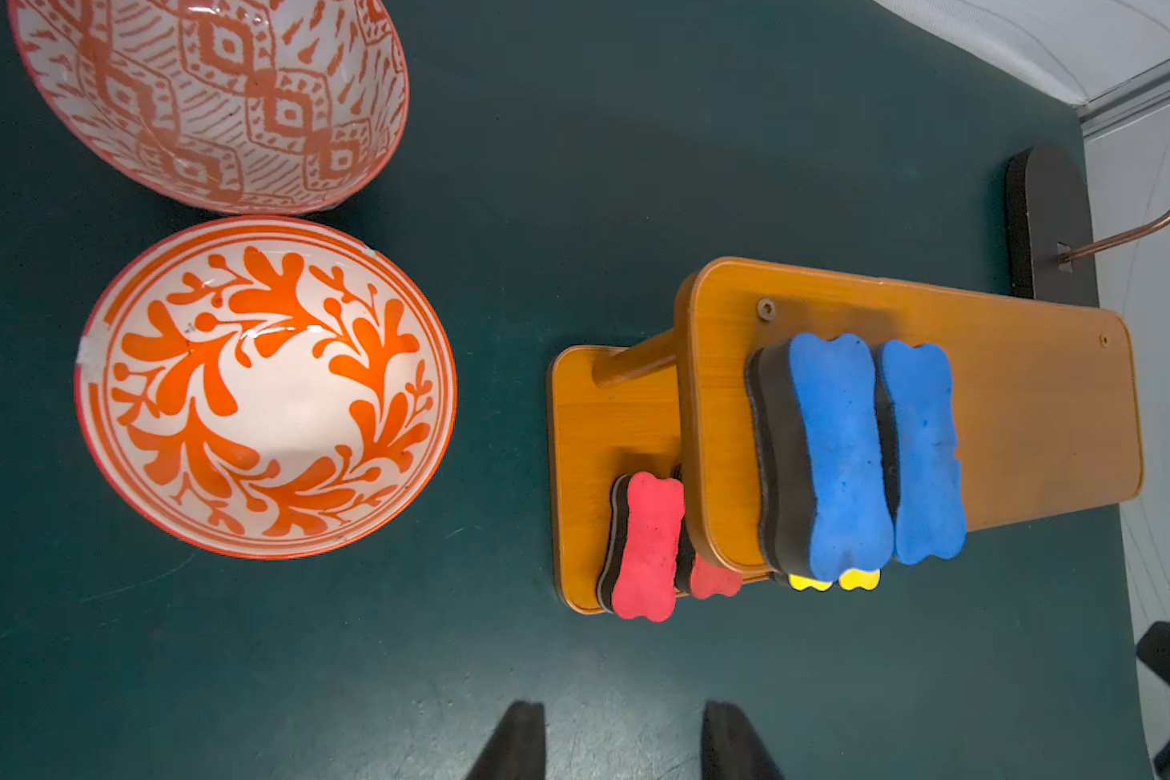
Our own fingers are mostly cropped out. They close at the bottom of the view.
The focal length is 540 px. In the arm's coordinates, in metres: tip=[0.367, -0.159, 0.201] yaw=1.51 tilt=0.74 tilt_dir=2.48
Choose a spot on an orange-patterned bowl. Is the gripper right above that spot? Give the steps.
Orange-patterned bowl: pixel (268, 378)
Spot straight below the gripper: (446, 585)
Error right in the picture ≈ -0.077 m
Error up in the picture ≈ 0.086 m
Picture right, in the arm's axes = (cos(yaw), sin(yaw)) = (cos(1.51), sin(1.51)) = (0.061, 0.998)
Picture up, in the arm's axes = (-sin(yaw), cos(yaw)) = (-0.998, 0.061)
Move = error right × picture right + error up × picture up = -0.077 × (0.061, 0.998) + 0.086 × (-0.998, 0.061) = (-0.091, -0.072) m
Goal = tip + move = (0.367, -0.159) + (-0.091, -0.072) = (0.276, -0.231) m
Distance to move = √((-0.091)² + (-0.072)²) = 0.116 m
Lined up (within 0.02 m)? 0.116 ≥ 0.02, so no
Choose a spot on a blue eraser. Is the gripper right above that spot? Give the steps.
Blue eraser: pixel (914, 368)
Spot straight below the gripper: (446, 585)
Error right in the picture ≈ 0.124 m
Error up in the picture ≈ 0.080 m
Picture right, in the arm's axes = (cos(yaw), sin(yaw)) = (cos(1.51), sin(1.51)) = (0.061, 0.998)
Picture up, in the arm's axes = (-sin(yaw), cos(yaw)) = (-0.998, 0.061)
Move = error right × picture right + error up × picture up = 0.124 × (0.061, 0.998) + 0.080 × (-0.998, 0.061) = (-0.072, 0.129) m
Goal = tip + move = (0.367, -0.159) + (-0.072, 0.129) = (0.295, -0.030) m
Distance to move = √((-0.072)² + 0.129²) = 0.148 m
Lined up (within 0.02 m)? 0.148 ≥ 0.02, so no
